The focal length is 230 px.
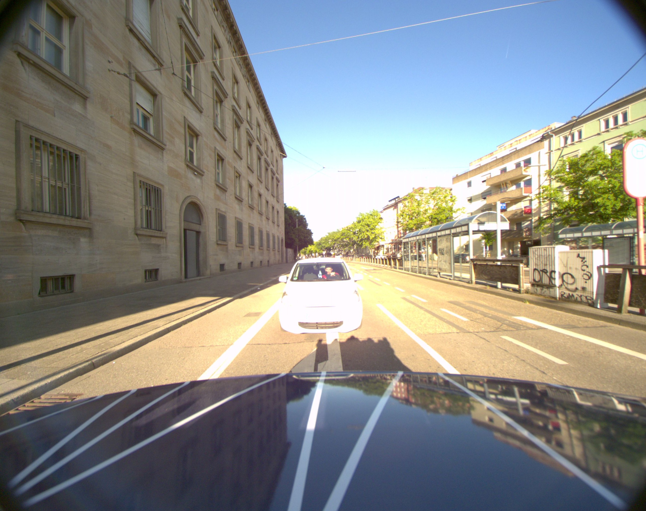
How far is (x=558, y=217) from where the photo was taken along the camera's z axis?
27.5 m

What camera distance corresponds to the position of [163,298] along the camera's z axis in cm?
860

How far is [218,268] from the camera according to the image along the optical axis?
1564 cm

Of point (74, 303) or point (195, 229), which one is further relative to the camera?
point (195, 229)

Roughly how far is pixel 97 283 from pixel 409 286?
40.0 feet

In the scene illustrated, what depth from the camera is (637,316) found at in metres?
4.49

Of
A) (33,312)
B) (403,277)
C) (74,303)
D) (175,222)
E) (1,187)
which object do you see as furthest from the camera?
(403,277)

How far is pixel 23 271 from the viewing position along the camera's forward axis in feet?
18.4

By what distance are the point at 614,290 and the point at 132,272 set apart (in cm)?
1420

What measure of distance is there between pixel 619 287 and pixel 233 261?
19111 mm

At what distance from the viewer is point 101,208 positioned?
24.9 feet

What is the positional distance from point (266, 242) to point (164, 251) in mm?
17963

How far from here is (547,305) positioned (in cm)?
612

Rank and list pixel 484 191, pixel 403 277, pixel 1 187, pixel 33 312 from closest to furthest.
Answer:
pixel 1 187
pixel 33 312
pixel 403 277
pixel 484 191

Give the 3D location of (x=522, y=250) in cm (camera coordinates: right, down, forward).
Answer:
(2997, -109, 3432)

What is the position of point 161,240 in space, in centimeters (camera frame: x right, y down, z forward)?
(-736, -80, 1026)

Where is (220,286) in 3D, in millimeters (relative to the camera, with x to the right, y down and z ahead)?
(-5430, 1477, 11892)

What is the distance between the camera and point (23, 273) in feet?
18.4

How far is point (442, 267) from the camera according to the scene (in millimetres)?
11866

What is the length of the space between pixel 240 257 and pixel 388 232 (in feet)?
181

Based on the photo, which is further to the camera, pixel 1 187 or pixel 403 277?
pixel 403 277

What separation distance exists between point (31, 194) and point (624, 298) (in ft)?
46.4

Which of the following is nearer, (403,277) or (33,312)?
(33,312)
